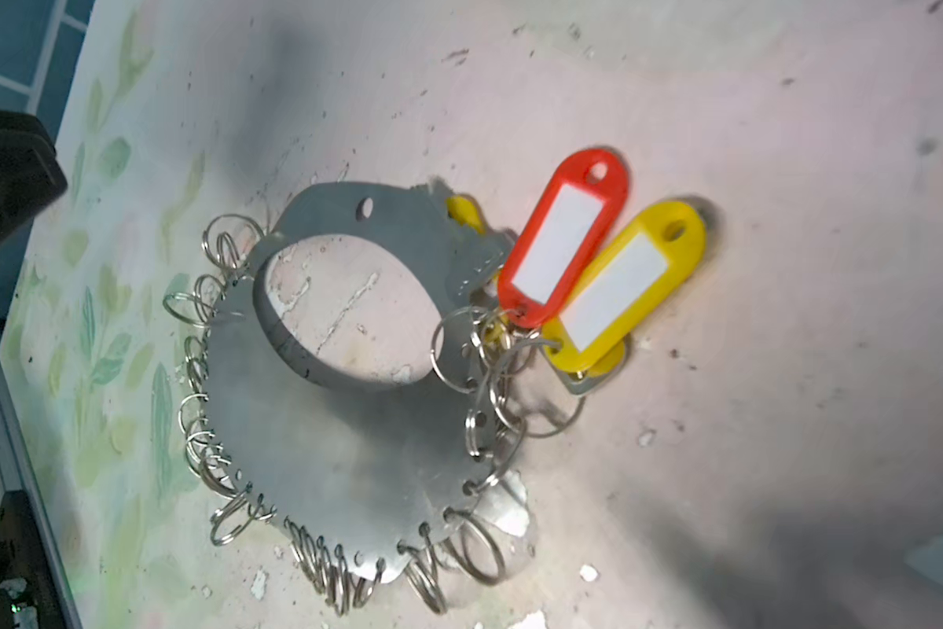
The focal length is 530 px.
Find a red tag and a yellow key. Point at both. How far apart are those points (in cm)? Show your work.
Red tag: pixel (581, 199), depth ≈ 14.1 cm
Yellow key: pixel (654, 251), depth ≈ 12.6 cm
Offset across the image ≈ 2.2 cm
Depth offset = 14.1 − 12.6 = 1.5 cm
Total distance = √(offset across the image² + depth offset²) = √(2.2² + 1.5²) = 2.7 cm
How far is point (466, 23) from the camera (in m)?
0.18
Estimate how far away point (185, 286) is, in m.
0.27
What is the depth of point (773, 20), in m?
0.12
